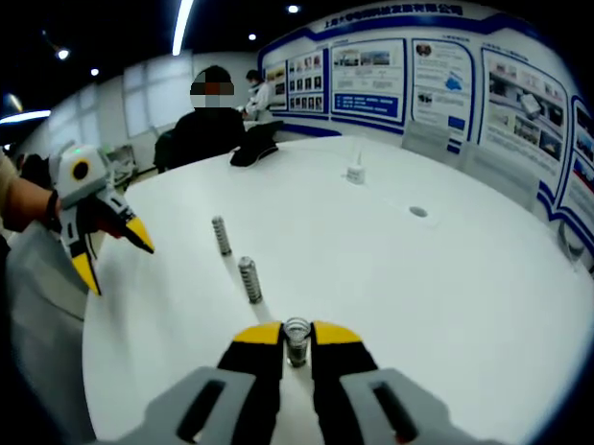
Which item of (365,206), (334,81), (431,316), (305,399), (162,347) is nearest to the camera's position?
(305,399)

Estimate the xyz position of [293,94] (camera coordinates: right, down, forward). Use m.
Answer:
(-0.071, -2.290, 3.080)

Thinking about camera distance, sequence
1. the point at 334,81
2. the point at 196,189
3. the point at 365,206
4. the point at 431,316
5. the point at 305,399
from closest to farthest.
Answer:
the point at 305,399
the point at 431,316
the point at 365,206
the point at 196,189
the point at 334,81

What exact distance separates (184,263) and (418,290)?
11.90 inches

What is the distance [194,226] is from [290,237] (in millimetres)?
171

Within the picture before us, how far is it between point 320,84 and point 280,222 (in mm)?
3015

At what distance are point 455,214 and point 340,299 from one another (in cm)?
35.0

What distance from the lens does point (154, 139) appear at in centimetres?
325.0

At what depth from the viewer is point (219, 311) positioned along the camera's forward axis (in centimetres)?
18.5

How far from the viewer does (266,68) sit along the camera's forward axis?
340.8 cm

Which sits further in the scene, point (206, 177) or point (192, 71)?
point (192, 71)

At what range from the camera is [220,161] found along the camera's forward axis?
0.656m

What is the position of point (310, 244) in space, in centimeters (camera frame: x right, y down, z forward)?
(1.8, 3.0, 27.5)

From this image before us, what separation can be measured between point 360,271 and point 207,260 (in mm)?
197

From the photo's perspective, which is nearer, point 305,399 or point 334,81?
point 305,399

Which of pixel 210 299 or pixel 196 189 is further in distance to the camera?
pixel 196 189

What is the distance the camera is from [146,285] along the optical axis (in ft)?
0.666

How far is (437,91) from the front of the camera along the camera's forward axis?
4.109 ft

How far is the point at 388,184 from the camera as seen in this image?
45.4 centimetres

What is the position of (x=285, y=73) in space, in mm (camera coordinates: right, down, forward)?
(-216, -2773, 2990)

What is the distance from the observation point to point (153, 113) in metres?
2.950

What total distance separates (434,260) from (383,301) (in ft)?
0.380

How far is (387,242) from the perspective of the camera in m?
0.273
